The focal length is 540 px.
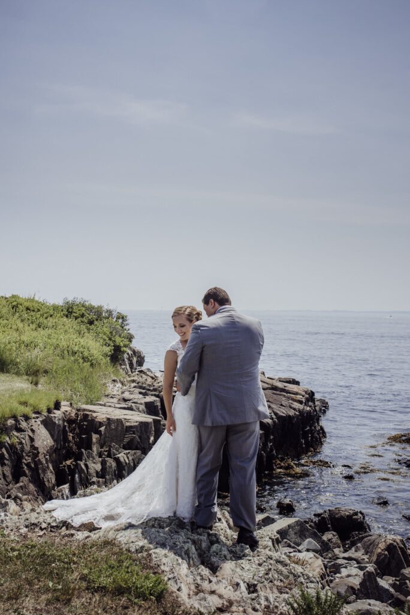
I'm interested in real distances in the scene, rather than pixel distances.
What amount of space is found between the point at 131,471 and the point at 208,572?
4.55 meters

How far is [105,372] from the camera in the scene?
15.4 m

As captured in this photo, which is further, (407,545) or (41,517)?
(407,545)

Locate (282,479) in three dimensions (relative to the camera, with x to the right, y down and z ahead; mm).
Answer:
(2402, 5355, 16844)

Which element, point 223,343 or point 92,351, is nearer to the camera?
point 223,343

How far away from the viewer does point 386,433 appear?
24.1m

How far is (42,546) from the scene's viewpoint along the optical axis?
5.75m

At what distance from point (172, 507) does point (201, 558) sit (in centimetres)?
89

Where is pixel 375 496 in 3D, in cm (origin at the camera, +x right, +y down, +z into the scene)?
(491, 544, 1554)

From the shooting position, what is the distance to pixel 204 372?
6613mm

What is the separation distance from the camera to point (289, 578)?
6102 mm

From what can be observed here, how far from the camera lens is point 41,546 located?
573 centimetres

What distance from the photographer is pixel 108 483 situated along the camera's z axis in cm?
967

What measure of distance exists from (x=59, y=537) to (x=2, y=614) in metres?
1.94

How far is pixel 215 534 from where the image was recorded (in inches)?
261

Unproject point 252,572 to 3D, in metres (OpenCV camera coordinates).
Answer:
(0.52, 2.90, 5.94)

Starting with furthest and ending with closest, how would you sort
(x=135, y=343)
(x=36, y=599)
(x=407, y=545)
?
(x=135, y=343)
(x=407, y=545)
(x=36, y=599)

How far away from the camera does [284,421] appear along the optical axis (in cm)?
1986

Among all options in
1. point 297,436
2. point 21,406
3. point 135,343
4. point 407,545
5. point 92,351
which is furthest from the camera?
point 135,343

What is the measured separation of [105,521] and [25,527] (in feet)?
3.17

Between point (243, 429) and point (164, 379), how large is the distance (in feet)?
4.10

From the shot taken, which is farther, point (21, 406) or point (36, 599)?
point (21, 406)

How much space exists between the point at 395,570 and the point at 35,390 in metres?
7.37
